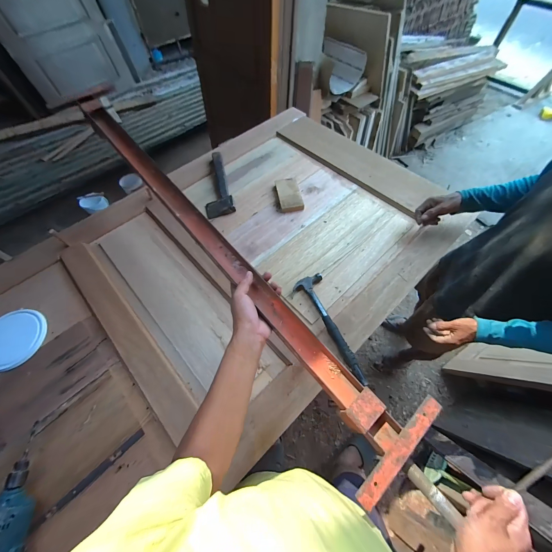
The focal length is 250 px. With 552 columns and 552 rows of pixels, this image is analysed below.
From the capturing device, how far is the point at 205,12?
1.46 meters

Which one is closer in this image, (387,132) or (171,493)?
(171,493)

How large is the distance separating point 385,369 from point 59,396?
1.46 m

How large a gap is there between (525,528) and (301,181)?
1.02 metres

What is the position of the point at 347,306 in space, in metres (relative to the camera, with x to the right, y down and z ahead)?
(0.210, 0.091, 0.732)

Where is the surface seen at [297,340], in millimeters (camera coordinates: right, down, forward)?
(43, 125, 484)

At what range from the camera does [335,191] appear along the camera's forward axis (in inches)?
38.34

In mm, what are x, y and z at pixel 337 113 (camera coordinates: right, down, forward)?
(442, -1165, 1786)

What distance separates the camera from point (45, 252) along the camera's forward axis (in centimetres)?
83.9

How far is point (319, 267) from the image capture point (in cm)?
81.2

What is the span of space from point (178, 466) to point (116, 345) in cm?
48.1

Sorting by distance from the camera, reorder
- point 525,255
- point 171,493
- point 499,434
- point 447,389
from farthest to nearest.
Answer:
point 447,389 → point 499,434 → point 525,255 → point 171,493

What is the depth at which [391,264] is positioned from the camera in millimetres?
807

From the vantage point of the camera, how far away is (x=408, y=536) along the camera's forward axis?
1028mm

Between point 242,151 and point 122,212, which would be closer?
point 122,212

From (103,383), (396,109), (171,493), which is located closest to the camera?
(171,493)

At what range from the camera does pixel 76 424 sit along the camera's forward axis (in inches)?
24.28

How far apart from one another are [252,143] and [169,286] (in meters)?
0.78

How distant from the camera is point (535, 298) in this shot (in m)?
0.60

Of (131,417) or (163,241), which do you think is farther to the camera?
(163,241)

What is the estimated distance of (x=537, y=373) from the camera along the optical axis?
1.10m

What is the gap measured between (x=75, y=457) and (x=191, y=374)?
1.004 ft

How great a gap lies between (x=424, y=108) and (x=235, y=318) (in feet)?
8.47
